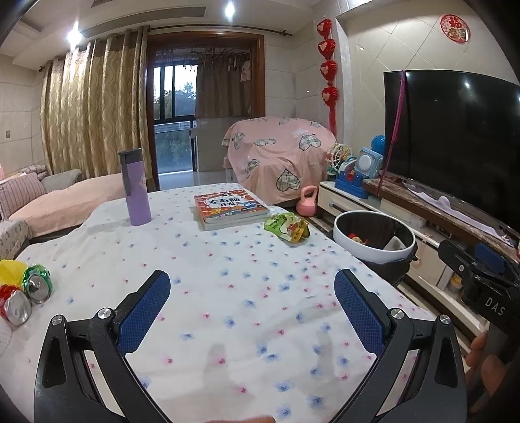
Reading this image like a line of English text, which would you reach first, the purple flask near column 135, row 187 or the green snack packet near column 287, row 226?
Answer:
The purple flask.
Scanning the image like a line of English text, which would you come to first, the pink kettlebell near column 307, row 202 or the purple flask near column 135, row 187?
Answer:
The purple flask.
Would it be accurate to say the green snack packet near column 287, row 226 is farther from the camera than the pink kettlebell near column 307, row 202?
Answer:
No.
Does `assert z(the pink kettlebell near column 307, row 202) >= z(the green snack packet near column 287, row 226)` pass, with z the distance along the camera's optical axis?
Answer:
Yes.
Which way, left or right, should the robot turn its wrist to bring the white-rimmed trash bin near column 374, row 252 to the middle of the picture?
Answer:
Right.
